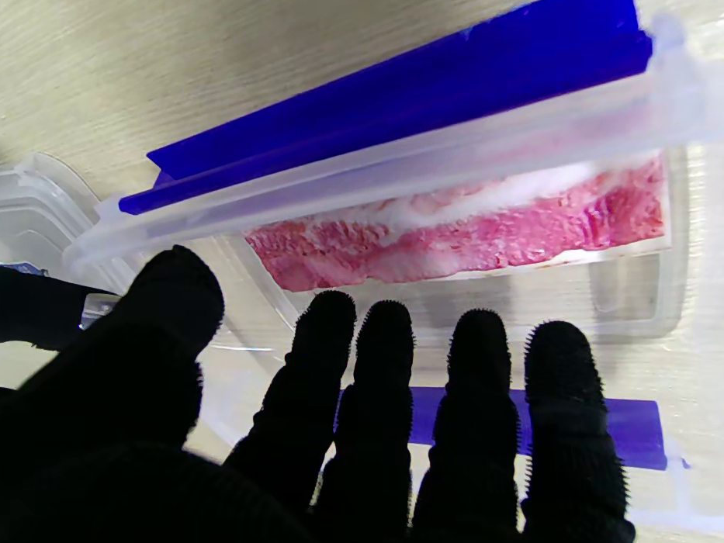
**Question:** Compute the depth of point 224,62 in camera coordinates. Answer in mm. A rough figure will do. Format: JSON
**Answer:** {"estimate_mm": 140}

**Question:** Tell me the distance from the viewpoint to point 578,206. Answer in mm. A rough figure will do. Format: JSON
**Answer:** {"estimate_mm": 140}

**Question:** How far back from point 575,33 is point 286,281 along the optical axis? Answer in mm. A rough figure will do. Format: JSON
**Answer:** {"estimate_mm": 87}

**Question:** Point 159,48 or point 389,384: which one is farther away from the camera? Format: JSON
**Answer:** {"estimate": "point 159,48"}

**Question:** Depth reading at point 703,174? Answer in mm. A rough figure will do. Format: JSON
**Answer:** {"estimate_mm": 132}

**Question:** Based on this photo, what's the distance between point 389,384 and point 286,281? Answer in mm. A rough figure will do. Format: JSON
**Answer:** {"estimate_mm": 95}

**Question:** how far away is point 575,33 from point 703,174
Answer in mm. A rough figure will do. Format: JSON
**Answer:** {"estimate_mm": 59}

